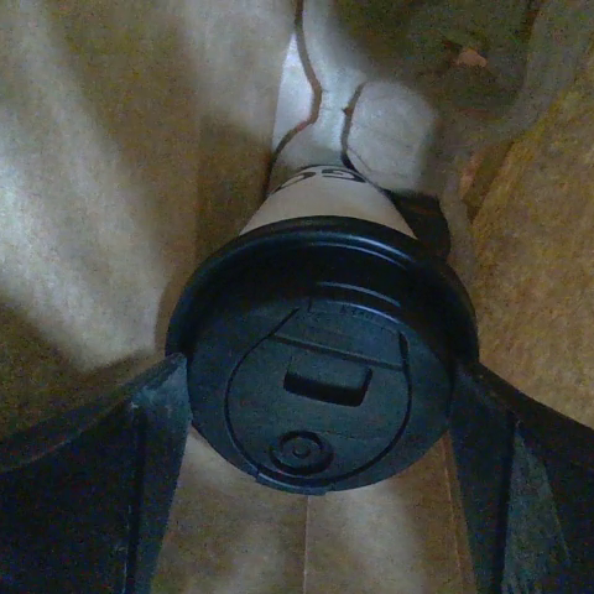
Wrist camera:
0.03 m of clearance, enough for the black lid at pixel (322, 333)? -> no
